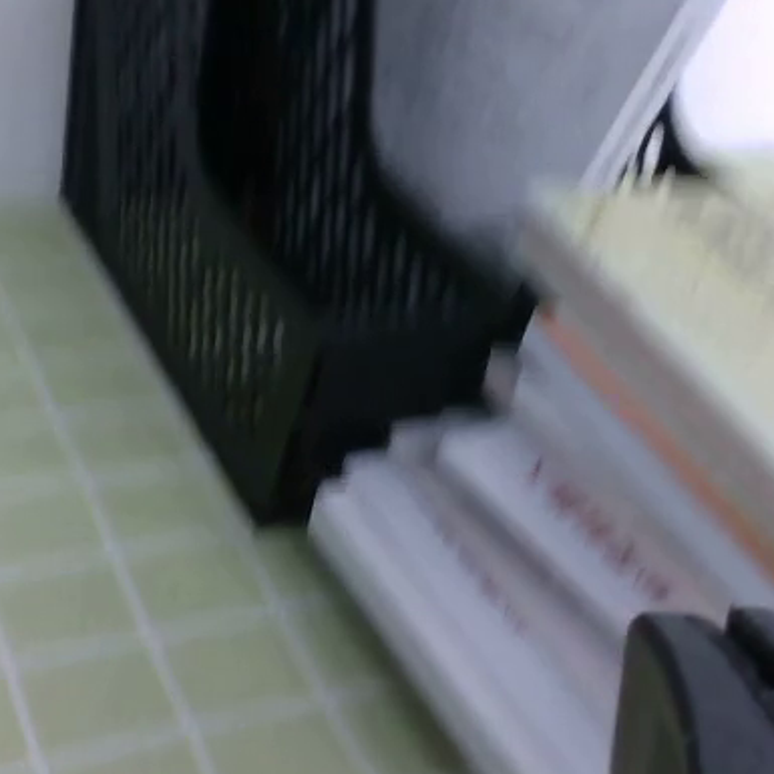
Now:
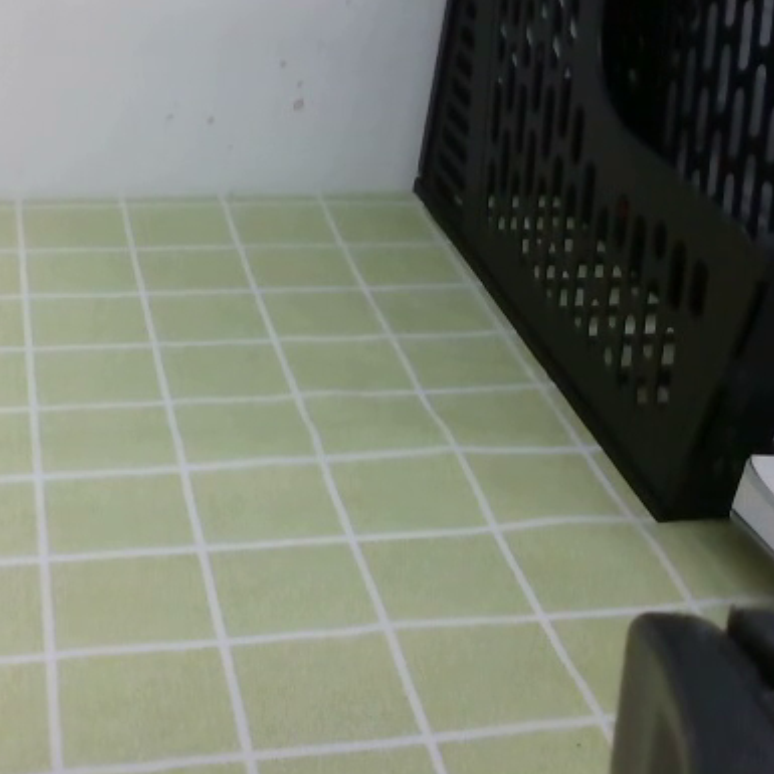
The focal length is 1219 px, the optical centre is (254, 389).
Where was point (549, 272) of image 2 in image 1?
[167, 294]
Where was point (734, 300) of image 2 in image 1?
[301, 352]
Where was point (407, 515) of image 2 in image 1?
[33, 546]
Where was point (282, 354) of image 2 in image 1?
out of view
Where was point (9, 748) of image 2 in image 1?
out of view
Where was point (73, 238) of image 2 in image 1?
out of view
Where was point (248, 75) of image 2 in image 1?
out of view
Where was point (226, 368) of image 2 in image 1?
out of view
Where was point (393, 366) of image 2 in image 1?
[28, 391]
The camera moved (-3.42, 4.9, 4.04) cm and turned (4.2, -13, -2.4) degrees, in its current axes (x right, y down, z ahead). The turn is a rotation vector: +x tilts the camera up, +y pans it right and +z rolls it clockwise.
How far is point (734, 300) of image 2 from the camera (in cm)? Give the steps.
Match in image 1: (301, 352)
Lens distortion: small
With the camera's turn undone = (301, 352) rotated by (-4.2, 13, 2.4) degrees = (585, 450)
Parallax in y = 450 - 300 = 150 px
Pixels from centre = 450 - 389 = 61 px
Depth = (focal length * move down - pixels from centre * move ahead) / parallax = (1219 * 4.9 - 61 * 4.04) / 150 = (5973.1 - 246.44) / 150 = 5726.66 / 150 = 38.2 cm
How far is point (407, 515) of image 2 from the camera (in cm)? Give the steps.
Match in image 1: (33, 546)
Lens distortion: small
With the camera's turn undone = (33, 546) rotated by (-4.2, 13, 2.4) degrees = (303, 631)
Parallax in y = 631 - 515 = 116 px
Pixels from centre = 631 - 389 = 242 px
Depth = (focal length * move down - pixels from centre * move ahead) / parallax = (1219 * 4.9 - 242 * 4.04) / 116 = (5973.1 - 977.68) / 116 = 4995.42 / 116 = 43.1 cm
